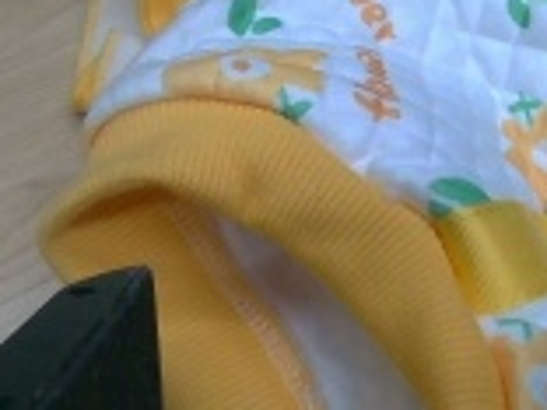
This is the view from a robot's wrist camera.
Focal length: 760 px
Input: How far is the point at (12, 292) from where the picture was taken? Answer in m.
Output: Maybe 0.173 m.
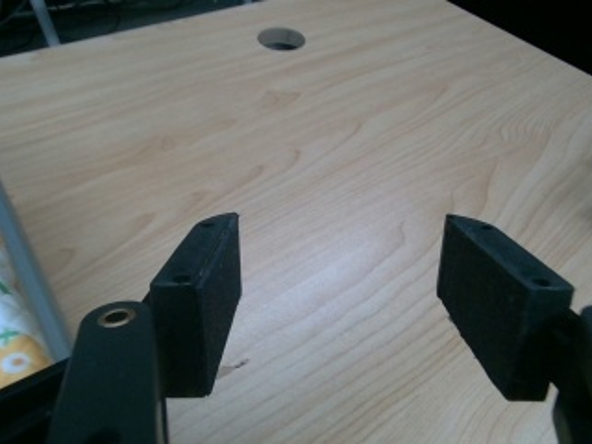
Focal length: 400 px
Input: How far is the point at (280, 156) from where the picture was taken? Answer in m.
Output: Maybe 0.302 m.
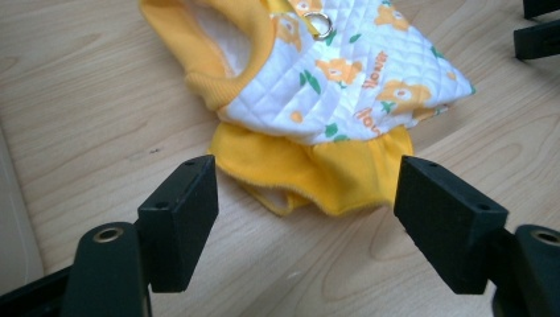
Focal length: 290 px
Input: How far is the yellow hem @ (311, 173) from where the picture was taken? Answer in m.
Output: Maybe 0.137 m.
